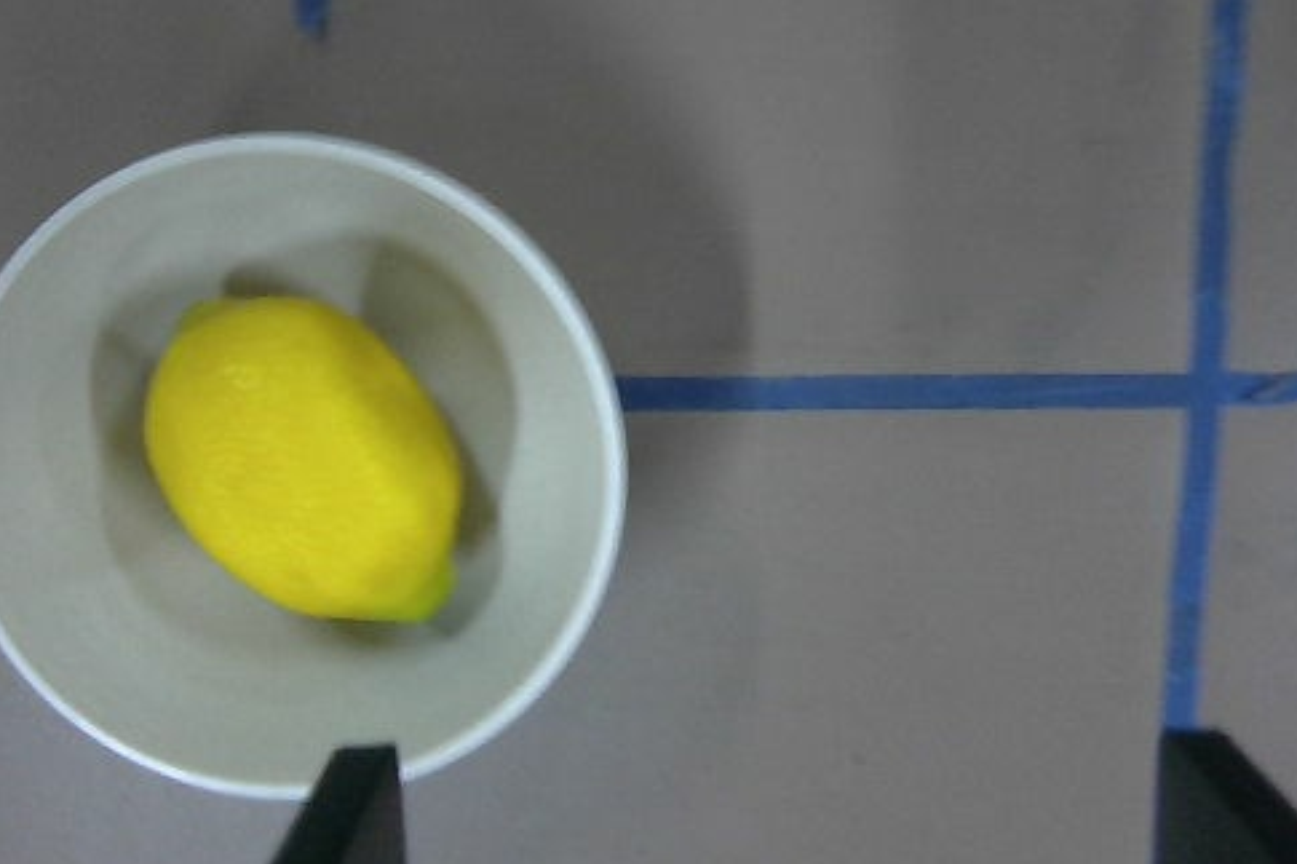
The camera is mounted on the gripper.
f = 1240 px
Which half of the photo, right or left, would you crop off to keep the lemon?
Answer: Right
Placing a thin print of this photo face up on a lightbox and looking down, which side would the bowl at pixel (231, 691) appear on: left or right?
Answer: Left
